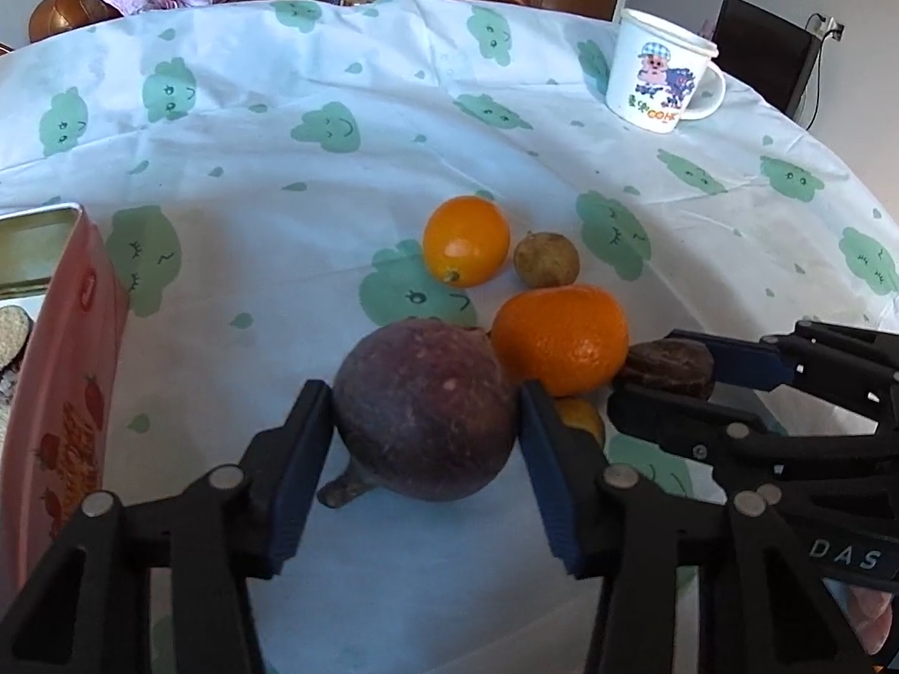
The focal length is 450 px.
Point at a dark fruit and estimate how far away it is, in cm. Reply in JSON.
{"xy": [426, 412], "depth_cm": 9.7}
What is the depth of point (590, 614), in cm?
10.0
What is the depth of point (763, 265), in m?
0.238
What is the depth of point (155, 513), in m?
0.066
